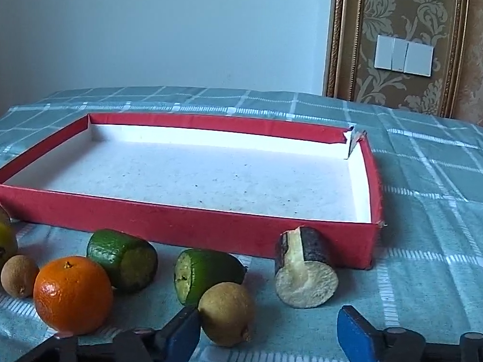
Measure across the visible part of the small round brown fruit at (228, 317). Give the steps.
Actual size ≈ 3.0 cm
Opposite edges: (220, 283), (235, 344)
Size in the image = sqrt((235 - 220)^2 + (344 - 283)^2) = 63 px
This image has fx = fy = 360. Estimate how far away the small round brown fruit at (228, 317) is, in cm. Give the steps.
Distance from the camera = focal length * actual size / size in the image = 360 * 3.0 / 63 = 17.1 cm
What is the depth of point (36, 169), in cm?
30.0
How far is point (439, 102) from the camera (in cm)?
90.1
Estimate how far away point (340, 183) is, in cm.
32.8
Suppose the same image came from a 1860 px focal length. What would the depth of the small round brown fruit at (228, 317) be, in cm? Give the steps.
Distance from the camera = focal length * actual size / size in the image = 1860 * 3.0 / 63 = 88.6 cm
